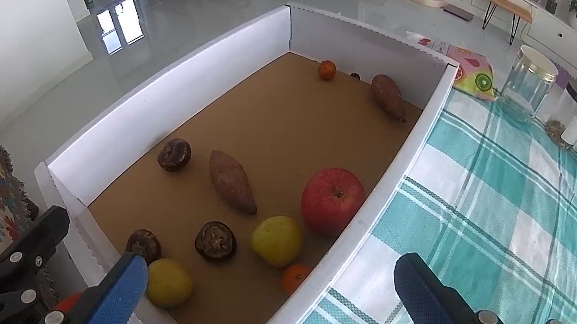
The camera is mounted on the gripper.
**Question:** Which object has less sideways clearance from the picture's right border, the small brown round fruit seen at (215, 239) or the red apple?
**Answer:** the red apple

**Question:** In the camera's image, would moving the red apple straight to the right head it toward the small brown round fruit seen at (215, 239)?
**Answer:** no

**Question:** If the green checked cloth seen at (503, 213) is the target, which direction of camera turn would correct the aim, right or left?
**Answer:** right

